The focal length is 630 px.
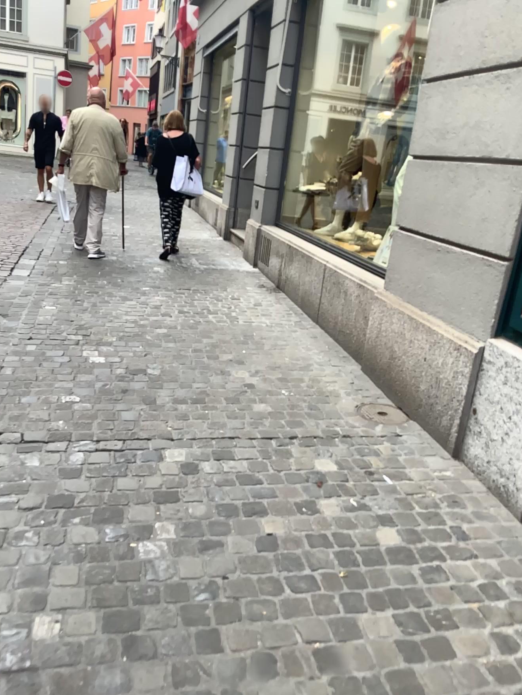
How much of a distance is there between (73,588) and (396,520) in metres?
1.20

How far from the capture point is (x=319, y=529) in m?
2.32

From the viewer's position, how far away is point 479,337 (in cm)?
286

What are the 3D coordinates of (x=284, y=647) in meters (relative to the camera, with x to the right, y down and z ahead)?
(0.06, 0.84, 1.76)

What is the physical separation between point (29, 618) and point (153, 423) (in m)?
1.33

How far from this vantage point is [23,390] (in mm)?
3225

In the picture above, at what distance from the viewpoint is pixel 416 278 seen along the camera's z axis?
3490 mm

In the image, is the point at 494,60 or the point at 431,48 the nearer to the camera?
the point at 494,60

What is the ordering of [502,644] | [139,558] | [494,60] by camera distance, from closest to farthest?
[502,644]
[139,558]
[494,60]

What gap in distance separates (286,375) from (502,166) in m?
1.72

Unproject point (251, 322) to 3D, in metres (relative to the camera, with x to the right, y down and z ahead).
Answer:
(-0.07, -0.19, 4.83)

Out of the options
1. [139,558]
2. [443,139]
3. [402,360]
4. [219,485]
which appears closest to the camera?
[139,558]

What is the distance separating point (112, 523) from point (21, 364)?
1655mm

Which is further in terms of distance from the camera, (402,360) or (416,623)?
(402,360)

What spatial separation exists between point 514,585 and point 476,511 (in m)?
0.45

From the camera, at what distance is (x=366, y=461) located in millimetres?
2863

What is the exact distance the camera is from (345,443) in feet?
9.94

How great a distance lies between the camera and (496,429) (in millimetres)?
2686

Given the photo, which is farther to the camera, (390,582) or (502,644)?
(390,582)

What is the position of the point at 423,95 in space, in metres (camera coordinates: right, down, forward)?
(0.90, -1.40, 3.45)

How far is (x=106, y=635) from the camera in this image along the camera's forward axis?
1.74m

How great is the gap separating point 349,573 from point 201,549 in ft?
1.65

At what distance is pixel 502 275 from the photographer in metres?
2.74
